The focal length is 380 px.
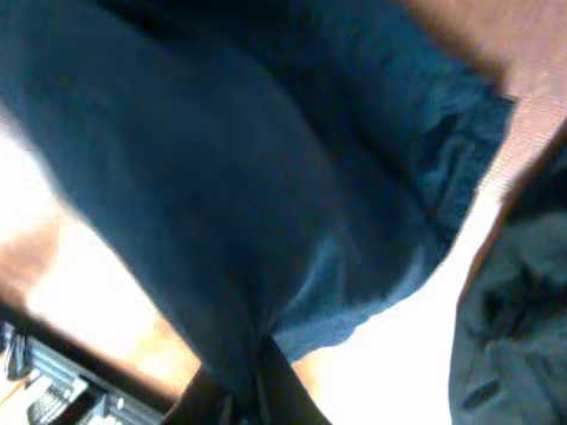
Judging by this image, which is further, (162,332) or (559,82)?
(162,332)

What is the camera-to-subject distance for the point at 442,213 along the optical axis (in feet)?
0.784

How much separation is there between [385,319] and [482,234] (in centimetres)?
9.5

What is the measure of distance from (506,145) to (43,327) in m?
0.520

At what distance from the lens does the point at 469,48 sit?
22.2cm

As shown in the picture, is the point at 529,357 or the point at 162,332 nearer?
the point at 529,357

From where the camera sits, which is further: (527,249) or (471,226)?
(471,226)

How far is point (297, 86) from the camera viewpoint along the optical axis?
0.221 meters

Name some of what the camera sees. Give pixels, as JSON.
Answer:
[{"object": "navy cloth", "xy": [223, 213]}]

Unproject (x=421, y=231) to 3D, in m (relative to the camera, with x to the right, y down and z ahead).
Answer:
(0.080, 0.011, 0.233)

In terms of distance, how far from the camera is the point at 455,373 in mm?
295

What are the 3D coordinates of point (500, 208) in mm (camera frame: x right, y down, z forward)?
(132, -3, 248)

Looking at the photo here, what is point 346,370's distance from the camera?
332 millimetres

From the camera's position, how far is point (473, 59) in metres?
0.223

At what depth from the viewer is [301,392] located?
6.4 cm

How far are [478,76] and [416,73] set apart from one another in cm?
3.4

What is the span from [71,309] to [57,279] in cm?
4.1

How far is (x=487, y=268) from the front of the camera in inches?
10.02
